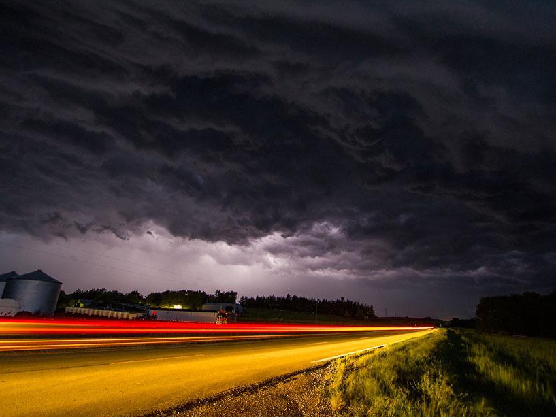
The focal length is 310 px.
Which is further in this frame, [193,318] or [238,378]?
[193,318]

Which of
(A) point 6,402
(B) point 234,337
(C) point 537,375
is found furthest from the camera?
(B) point 234,337

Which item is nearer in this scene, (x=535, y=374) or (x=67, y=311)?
(x=535, y=374)

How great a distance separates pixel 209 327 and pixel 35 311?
4040cm

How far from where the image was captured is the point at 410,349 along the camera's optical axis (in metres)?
18.6

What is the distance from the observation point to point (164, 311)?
7001cm

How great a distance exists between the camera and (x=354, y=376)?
361 inches

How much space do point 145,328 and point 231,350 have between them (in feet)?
46.1

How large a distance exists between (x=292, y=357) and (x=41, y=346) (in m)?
11.7

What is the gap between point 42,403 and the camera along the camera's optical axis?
609 cm

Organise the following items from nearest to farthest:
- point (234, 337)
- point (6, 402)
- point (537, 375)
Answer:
point (6, 402) < point (537, 375) < point (234, 337)

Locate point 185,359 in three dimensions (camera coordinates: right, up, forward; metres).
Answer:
(-3.71, -6.14, 12.32)

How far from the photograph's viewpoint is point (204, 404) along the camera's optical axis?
634 centimetres

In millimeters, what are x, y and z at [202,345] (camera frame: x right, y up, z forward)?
(-4668, -8610, 18970)

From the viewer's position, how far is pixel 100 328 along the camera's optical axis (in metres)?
24.2

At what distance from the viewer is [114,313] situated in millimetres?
49645

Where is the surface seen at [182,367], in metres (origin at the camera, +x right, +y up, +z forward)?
(-3.26, -5.49, 10.52)

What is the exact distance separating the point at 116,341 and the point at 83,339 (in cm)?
266

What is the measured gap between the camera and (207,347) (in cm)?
1810

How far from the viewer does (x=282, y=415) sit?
602 centimetres

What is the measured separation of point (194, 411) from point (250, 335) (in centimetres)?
2849

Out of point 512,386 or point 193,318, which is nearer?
point 512,386

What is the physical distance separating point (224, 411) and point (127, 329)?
941 inches
